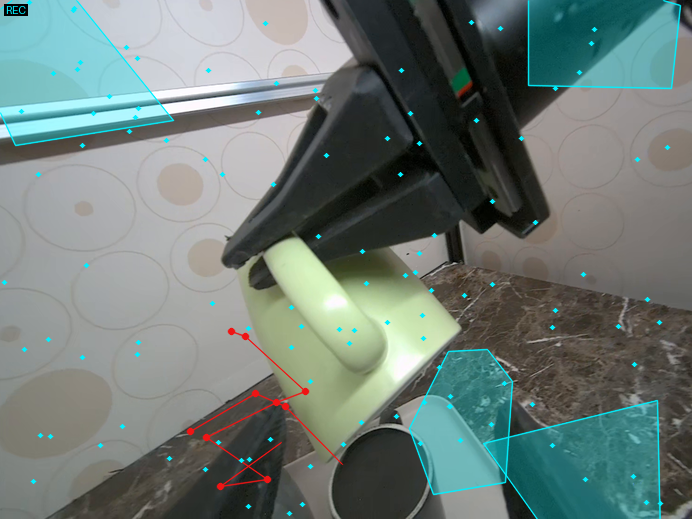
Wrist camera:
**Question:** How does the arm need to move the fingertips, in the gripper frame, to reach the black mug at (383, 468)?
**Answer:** Relative to the jaws and in their own frame, the black mug at (383, 468) is 0.4 cm left, 16.2 cm down and 7.8 cm forward.

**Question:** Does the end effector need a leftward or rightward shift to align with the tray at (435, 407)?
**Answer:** Compared with the jaws, the tray at (435, 407) is off to the right.

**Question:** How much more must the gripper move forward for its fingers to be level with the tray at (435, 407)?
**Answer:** The forward offset of the tray at (435, 407) from the gripper's fingertips along the approach axis is 20.0 cm.

